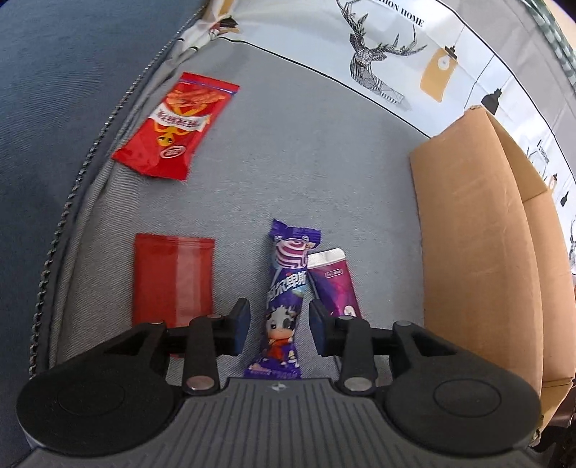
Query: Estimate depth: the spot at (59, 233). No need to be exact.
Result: ~0.12m
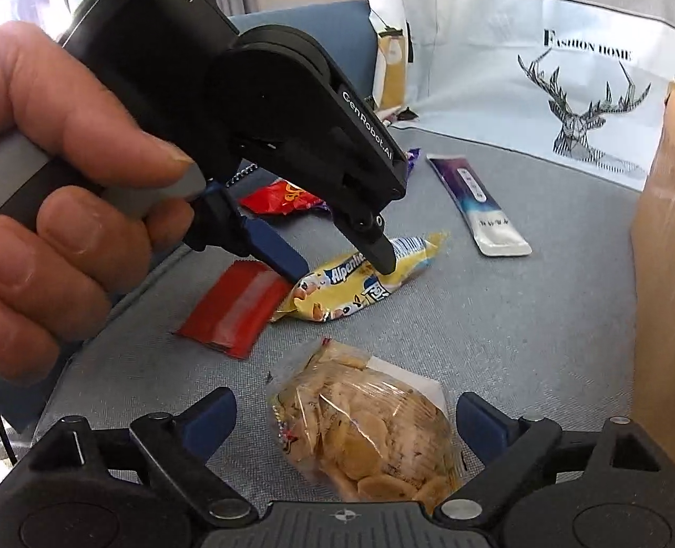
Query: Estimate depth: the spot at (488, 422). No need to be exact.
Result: ~0.10m
